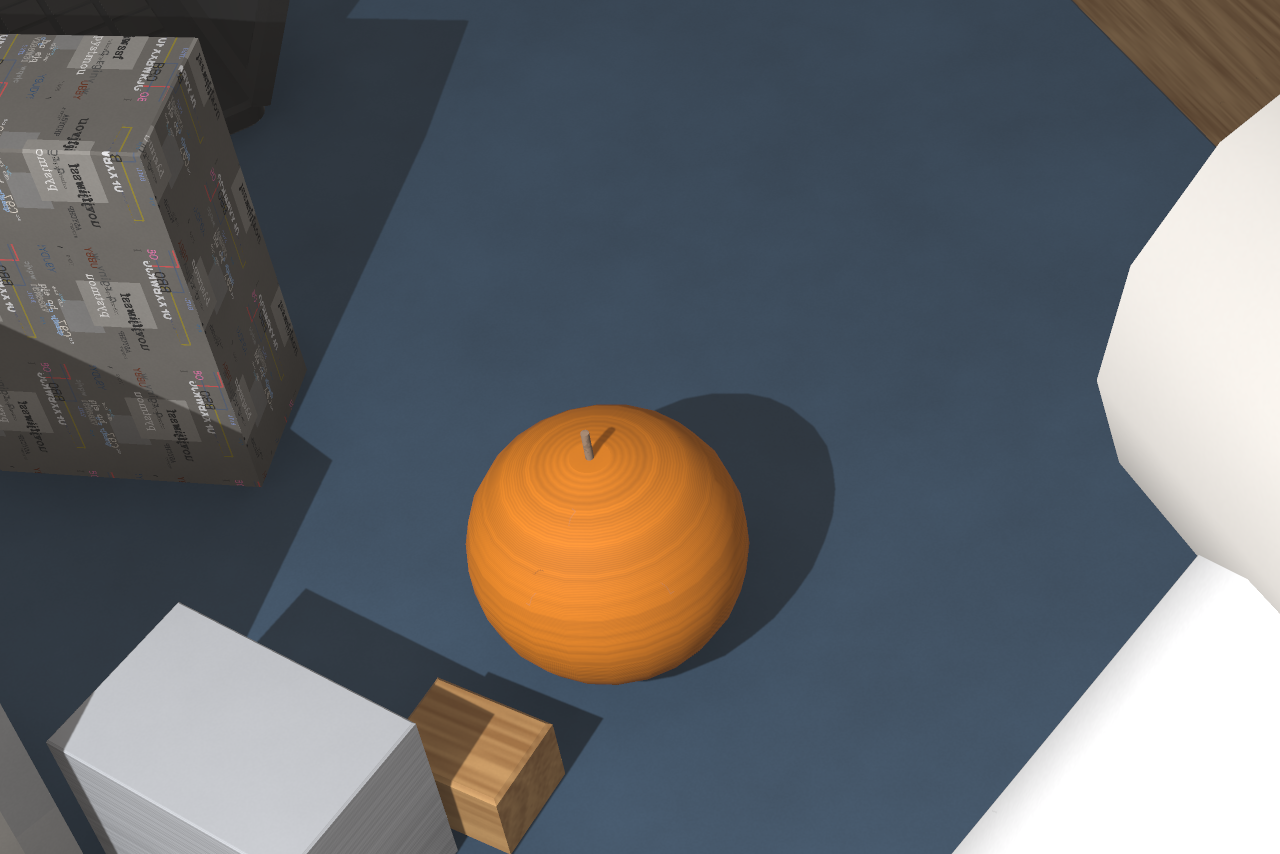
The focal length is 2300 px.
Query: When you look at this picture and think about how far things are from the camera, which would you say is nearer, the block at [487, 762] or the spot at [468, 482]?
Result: The block at [487, 762] sits closer.
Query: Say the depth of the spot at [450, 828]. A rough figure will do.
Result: Depth: 651 millimeters.
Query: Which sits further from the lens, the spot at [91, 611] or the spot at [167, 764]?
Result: The spot at [91, 611], it's more distant.
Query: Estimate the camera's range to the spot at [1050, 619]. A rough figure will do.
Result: The camera is 690 millimeters from the spot at [1050, 619].
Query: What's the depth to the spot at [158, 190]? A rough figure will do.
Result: Around 674 millimeters.
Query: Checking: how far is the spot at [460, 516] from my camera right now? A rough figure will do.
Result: I'd say 747 millimeters.
